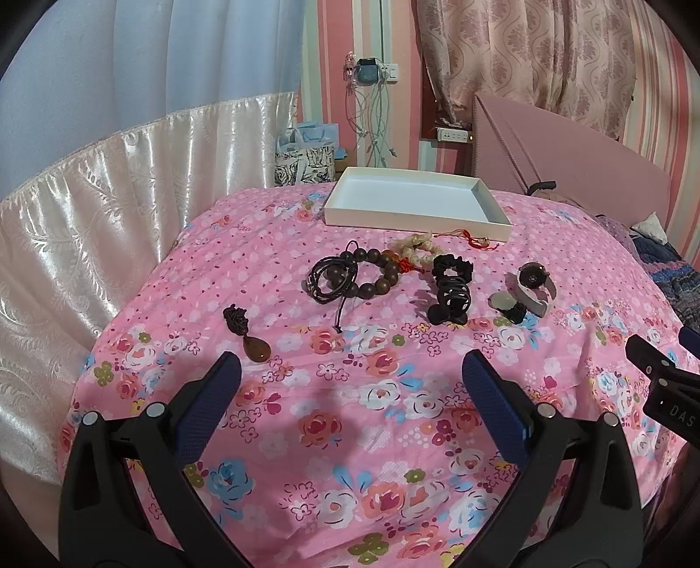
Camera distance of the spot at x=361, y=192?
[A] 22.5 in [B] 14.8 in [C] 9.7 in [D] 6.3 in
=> [A]
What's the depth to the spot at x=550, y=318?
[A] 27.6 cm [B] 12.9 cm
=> [A]
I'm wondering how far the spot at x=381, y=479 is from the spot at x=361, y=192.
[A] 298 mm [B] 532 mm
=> [B]
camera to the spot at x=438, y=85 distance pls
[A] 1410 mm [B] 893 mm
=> [B]
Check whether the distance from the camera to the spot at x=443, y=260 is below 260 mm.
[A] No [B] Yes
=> [A]
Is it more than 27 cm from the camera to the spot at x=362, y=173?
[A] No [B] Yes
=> [B]
